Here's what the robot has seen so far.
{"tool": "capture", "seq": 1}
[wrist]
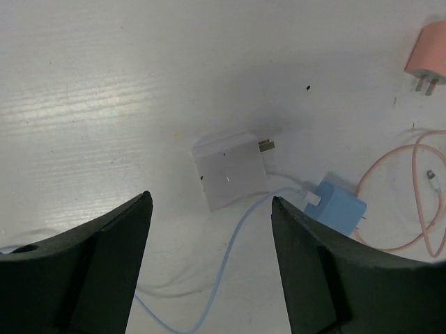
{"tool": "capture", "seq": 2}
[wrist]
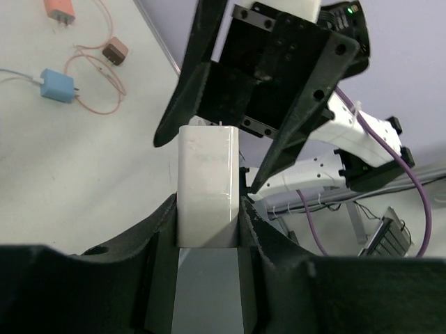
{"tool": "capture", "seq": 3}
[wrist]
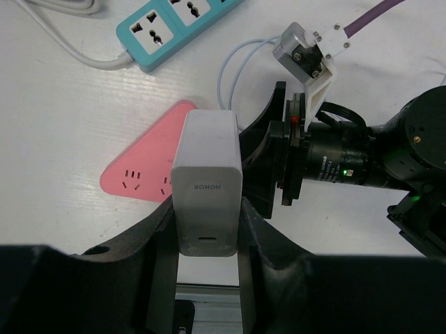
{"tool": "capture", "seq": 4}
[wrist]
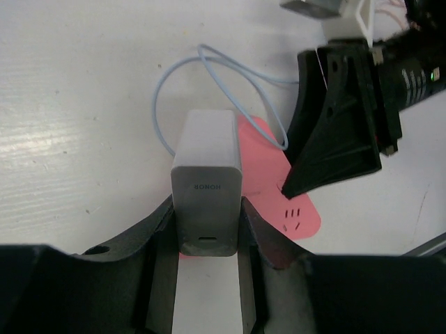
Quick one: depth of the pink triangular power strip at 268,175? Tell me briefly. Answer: About 9.4 in.
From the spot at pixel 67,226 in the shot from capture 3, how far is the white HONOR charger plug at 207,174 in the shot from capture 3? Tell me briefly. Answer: Close to 11.5 in.
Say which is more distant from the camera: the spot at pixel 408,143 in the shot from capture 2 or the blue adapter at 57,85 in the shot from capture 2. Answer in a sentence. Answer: The spot at pixel 408,143 in the shot from capture 2 is deeper.
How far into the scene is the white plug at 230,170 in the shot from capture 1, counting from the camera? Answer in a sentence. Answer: It's about 9.0 in away.
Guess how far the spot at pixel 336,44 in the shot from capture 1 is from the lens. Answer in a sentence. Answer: That's 9.6 in.
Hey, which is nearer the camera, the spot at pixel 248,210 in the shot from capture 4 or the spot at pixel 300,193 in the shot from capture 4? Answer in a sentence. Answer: I'd say the spot at pixel 248,210 in the shot from capture 4.
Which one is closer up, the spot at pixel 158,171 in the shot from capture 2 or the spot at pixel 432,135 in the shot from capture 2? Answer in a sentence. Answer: The spot at pixel 158,171 in the shot from capture 2 is the nearer one.
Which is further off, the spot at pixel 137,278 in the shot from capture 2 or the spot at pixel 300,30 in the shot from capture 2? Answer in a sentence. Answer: The spot at pixel 300,30 in the shot from capture 2, it's more distant.
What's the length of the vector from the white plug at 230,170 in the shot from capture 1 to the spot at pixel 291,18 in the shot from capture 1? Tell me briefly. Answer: About 5.6 in, straight-line.
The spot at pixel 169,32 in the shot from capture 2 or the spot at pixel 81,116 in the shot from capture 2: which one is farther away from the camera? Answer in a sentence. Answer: The spot at pixel 169,32 in the shot from capture 2 is more distant.
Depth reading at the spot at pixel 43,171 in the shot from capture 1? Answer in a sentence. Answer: The camera is 9.2 in from the spot at pixel 43,171 in the shot from capture 1.
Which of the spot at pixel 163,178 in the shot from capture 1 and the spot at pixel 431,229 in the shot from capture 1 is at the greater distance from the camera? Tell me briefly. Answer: the spot at pixel 431,229 in the shot from capture 1
